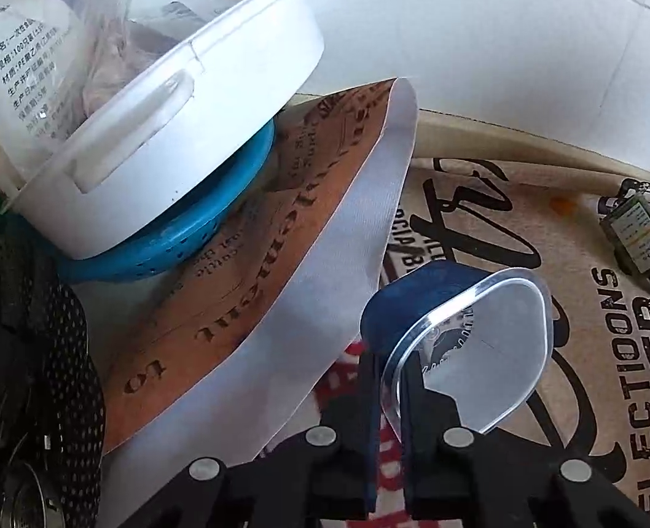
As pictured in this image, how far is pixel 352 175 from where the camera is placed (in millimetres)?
159

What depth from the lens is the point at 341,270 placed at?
0.16 m

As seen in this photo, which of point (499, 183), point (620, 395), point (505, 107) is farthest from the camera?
point (499, 183)

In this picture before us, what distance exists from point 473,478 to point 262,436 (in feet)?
0.32

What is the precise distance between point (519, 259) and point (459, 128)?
9.7 cm

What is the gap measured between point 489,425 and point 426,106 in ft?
0.66

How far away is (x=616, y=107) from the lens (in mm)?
185

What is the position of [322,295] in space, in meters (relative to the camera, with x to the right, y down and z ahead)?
(-0.001, 0.013, 0.156)

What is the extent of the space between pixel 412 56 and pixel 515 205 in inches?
4.92

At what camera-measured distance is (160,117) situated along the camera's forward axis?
0.324 ft

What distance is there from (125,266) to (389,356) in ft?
0.38

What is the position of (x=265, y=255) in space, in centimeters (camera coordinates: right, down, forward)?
(-2.7, -0.4, 16.9)

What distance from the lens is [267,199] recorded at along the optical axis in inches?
7.39

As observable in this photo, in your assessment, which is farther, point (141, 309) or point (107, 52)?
point (141, 309)

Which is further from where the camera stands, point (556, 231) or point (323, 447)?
point (556, 231)

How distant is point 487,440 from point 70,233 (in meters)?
0.15

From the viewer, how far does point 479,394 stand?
0.14 meters

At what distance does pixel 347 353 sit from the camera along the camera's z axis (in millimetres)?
175

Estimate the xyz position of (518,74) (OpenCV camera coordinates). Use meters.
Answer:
(0.118, -0.123, 0.196)

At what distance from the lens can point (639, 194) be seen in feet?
0.60

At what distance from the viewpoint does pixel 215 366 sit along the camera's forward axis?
0.14 m

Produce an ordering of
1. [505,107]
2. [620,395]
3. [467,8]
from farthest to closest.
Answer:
1. [505,107]
2. [467,8]
3. [620,395]

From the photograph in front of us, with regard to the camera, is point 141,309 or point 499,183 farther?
point 499,183
